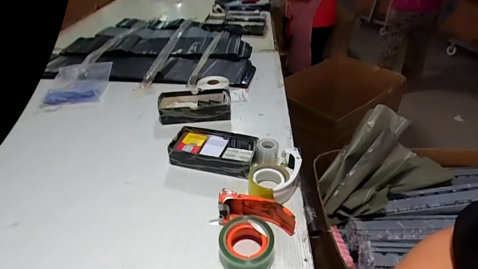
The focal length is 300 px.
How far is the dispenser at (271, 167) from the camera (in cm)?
69.5
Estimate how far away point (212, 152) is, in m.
0.749
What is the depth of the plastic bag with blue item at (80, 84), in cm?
112.8
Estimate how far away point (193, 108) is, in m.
0.927
